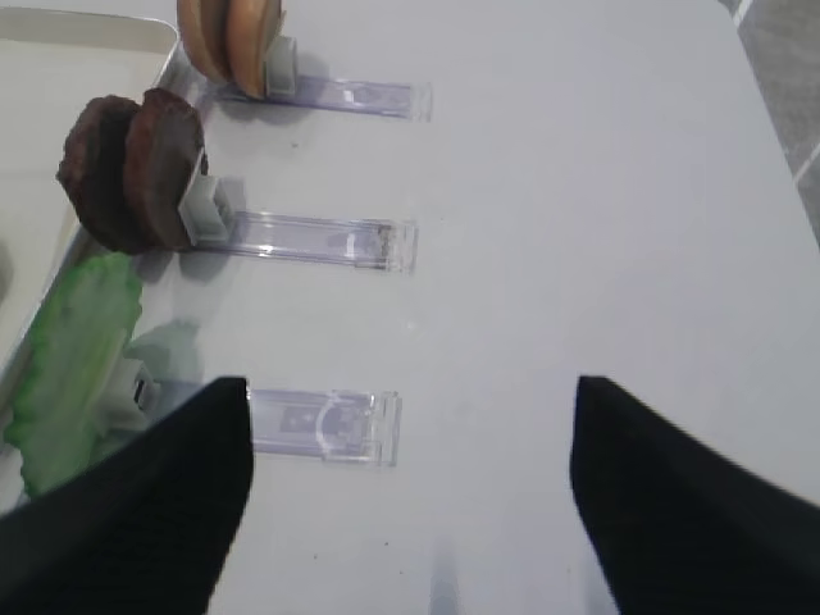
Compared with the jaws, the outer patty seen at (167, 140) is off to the left.
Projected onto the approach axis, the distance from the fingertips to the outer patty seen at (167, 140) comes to 24.5 centimeters.
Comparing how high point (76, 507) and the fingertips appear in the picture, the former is lower.
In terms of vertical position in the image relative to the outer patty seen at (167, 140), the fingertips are further down.
